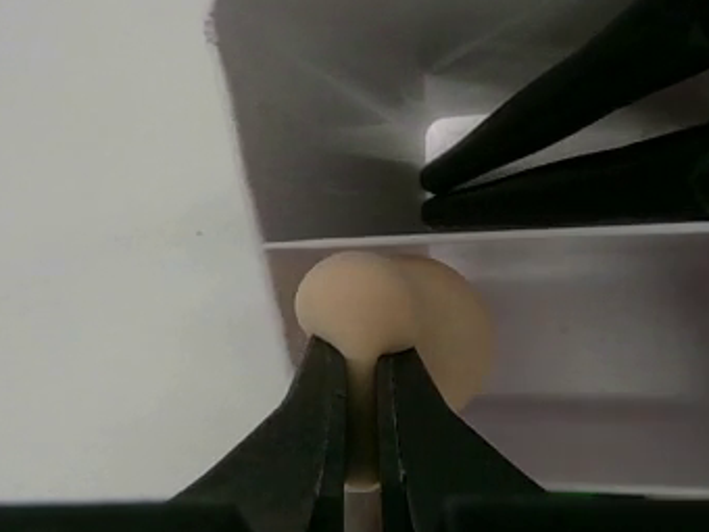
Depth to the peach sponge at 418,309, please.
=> About 14.1 centimeters
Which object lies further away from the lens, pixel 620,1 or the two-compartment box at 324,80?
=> The two-compartment box at 324,80
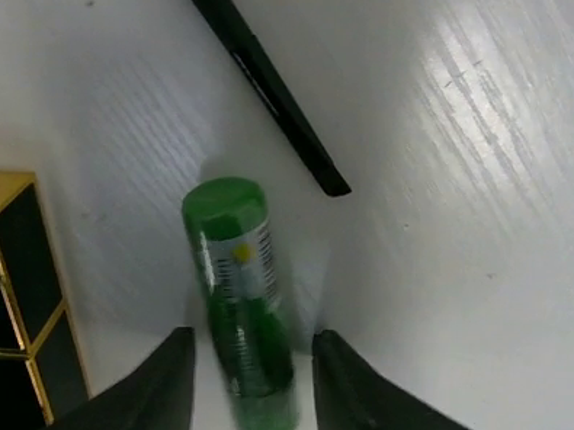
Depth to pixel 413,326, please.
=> About 14.4 centimeters
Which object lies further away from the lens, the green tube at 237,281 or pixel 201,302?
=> Pixel 201,302
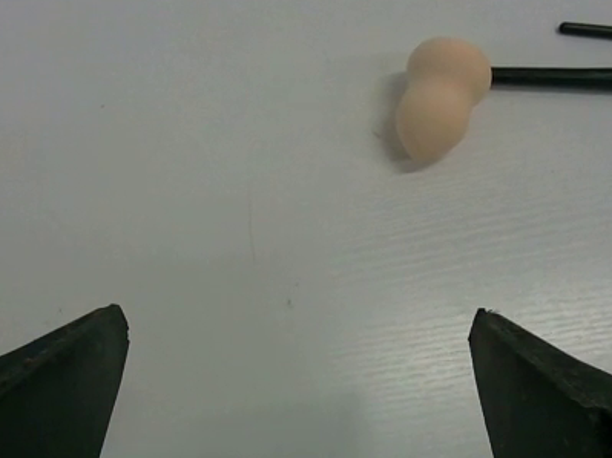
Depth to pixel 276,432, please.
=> About 25.1 centimeters
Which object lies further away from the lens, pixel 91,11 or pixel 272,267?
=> Pixel 91,11
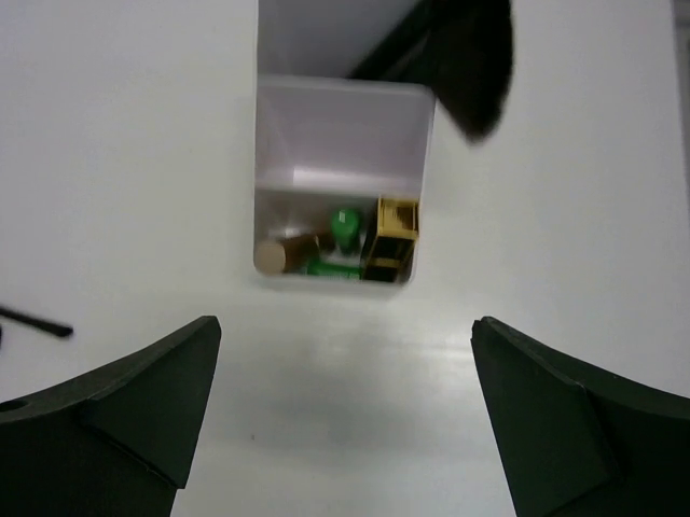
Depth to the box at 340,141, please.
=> About 28.0 centimeters
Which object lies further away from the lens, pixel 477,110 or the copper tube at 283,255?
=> The copper tube at 283,255
